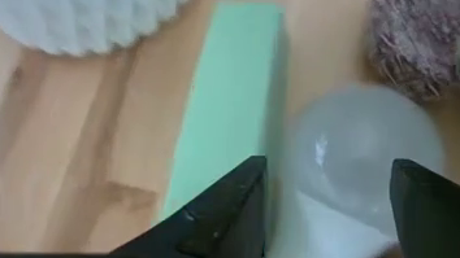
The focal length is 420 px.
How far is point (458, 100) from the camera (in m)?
0.191
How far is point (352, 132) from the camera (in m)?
0.135
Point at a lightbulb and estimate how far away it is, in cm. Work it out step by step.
Pixel: (363, 127)
Opposite edges: (277, 177), (385, 249)
Apparent size = √((385 − 277)² + (249 − 177)²) = 130 px
Real size ≈ 4.2 cm
Depth = focal length × real size ÷ apparent size = 420 × 4.2 ÷ 130 = 13.6 cm
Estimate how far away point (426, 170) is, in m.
0.096
